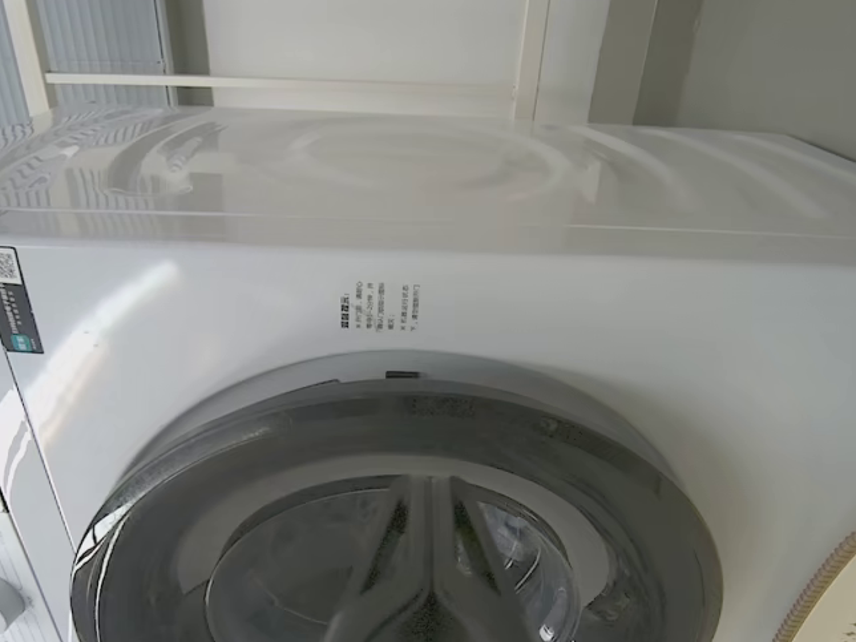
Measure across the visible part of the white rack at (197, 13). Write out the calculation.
Physical size: about 81.7 cm
Edges: (7, 13), (548, 13)
Size in the image = 548 - 7 = 541 px
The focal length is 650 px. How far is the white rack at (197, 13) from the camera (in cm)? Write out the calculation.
Depth = focal length * physical size / size in the image = 650 * 81.7 / 541 = 98.2 cm
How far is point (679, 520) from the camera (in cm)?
38.8
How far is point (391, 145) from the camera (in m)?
0.56
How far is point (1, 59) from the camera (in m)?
1.03
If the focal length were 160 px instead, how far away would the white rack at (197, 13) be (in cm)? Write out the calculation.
Depth = focal length * physical size / size in the image = 160 * 81.7 / 541 = 24.2 cm
